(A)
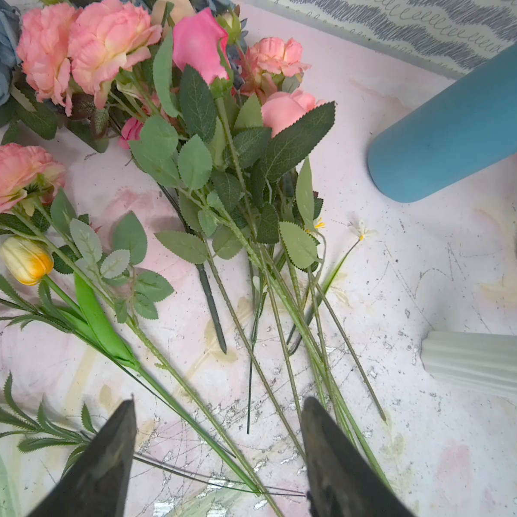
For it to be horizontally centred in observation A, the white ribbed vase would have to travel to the left.
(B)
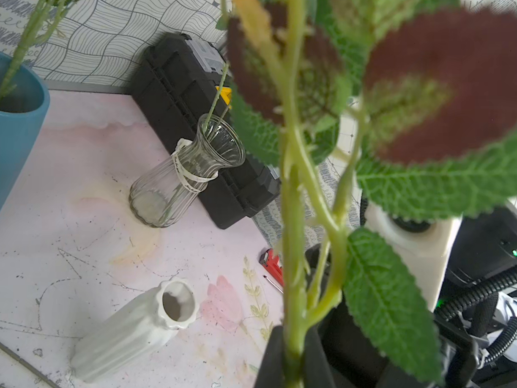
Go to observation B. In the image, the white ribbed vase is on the left.
